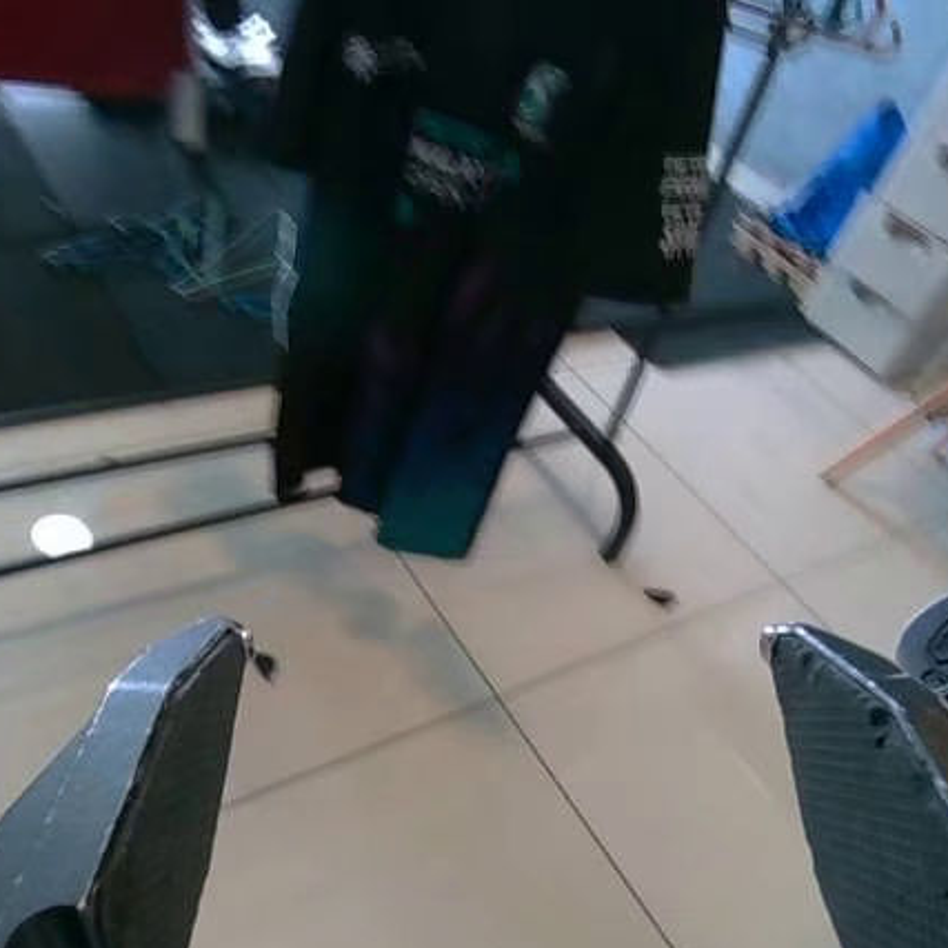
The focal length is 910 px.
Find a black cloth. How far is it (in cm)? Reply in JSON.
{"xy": [500, 154], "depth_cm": 78.5}
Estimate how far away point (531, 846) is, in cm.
93.3
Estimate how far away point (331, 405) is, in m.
0.990
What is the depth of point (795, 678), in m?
0.106
